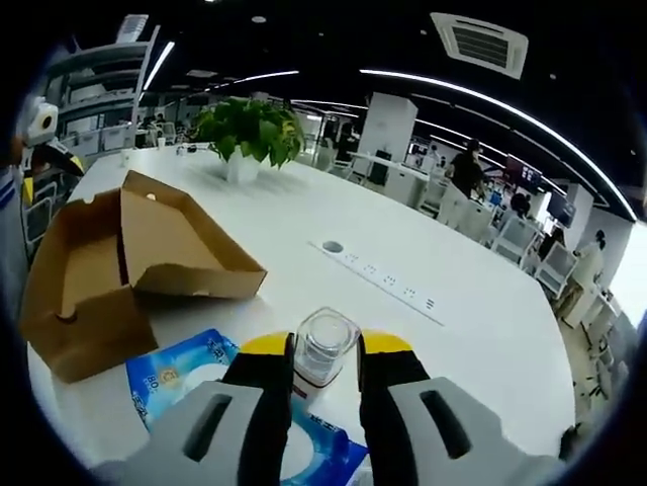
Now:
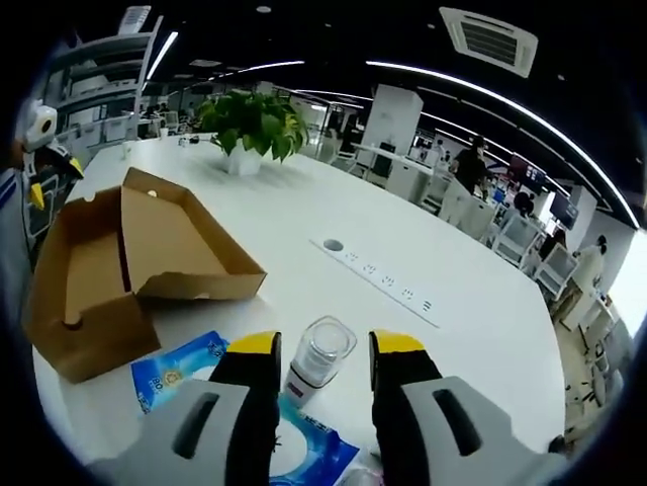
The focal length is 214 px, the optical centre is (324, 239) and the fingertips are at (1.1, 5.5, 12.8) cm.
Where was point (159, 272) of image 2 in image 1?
[157, 263]
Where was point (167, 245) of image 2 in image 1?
[166, 244]
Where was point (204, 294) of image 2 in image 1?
[204, 290]
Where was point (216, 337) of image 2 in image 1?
[216, 335]
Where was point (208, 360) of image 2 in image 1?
[208, 359]
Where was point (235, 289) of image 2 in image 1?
[235, 287]
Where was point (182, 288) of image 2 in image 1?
[181, 282]
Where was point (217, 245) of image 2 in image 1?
[217, 247]
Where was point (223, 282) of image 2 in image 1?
[223, 279]
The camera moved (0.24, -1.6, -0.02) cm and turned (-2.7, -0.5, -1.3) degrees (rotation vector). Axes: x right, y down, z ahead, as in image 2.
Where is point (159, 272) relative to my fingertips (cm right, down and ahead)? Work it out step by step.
In image 1: (157, 263)
Lens distortion: too large to triangulate
Depth ≈ 16.7 cm
Right of the camera ≈ -16.8 cm
Down from the camera ≈ 3.4 cm
From the fingertips = (right, down, depth) - fingertips = (-16.8, 3.4, 16.7) - (1.1, 5.5, 12.8) = (-17.9, -2.1, 3.9) cm
Would closing now pinch that exact spot? no
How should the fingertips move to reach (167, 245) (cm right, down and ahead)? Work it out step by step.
In image 1: (166, 244)
Lens distortion: large, but it has little effect on this depth
Without the rotation = (166, 244) rotated by (2.7, 0.5, 1.3) degrees = (169, 230)
Shift in y = 230 - 245 = -15 px
Pixels from centre = 230 - 239 = -9 px
Depth = (focal length · move down - pixels from centre · move ahead) / shift = (214 · (-1.6) - (-9) · (-0.02)) / (-15) = (-342.4 - 0.18) / (-15) = -342.58 / (-15) = 22.8 cm
Right of the camera ≈ -20.9 cm
Down from the camera ≈ 0.8 cm
From the fingertips = (right, down, depth) - fingertips = (-20.9, 0.8, 22.8) - (1.1, 5.5, 12.8) = (-22.0, -4.7, 10.0) cm
Would closing now pinch that exact spot? no
